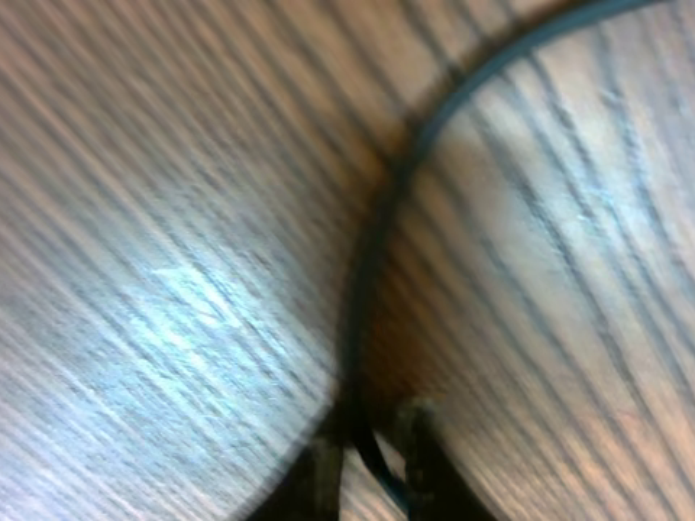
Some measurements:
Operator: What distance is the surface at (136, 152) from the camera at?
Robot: About 7.7 cm from the camera.
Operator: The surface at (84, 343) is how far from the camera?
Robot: Roughly 9.3 cm from the viewpoint.
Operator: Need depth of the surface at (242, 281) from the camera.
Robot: Looks like 8.5 cm.
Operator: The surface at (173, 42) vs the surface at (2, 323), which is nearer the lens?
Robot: It's the surface at (173, 42).
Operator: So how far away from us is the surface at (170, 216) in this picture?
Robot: Roughly 8.1 cm.
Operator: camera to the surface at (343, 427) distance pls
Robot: Looks like 8.9 cm.
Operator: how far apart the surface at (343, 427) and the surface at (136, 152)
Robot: 6.0 cm
